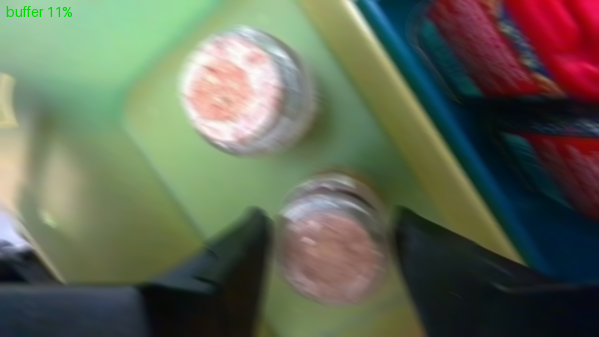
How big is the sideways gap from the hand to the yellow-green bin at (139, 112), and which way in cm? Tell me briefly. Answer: Around 10.0cm left.
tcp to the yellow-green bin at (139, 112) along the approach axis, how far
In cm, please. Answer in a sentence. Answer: I'd say 7.0cm.
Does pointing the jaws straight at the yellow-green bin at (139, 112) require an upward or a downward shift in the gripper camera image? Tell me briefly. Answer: Looks like up.
